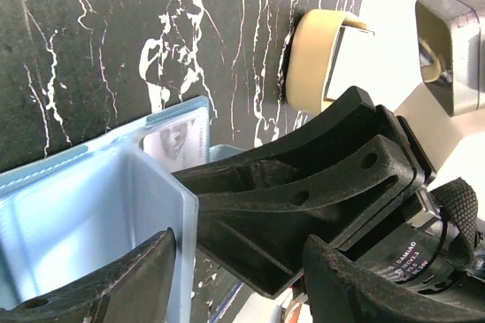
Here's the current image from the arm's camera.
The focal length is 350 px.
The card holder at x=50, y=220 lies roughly 7.8 cm from the fingertips.
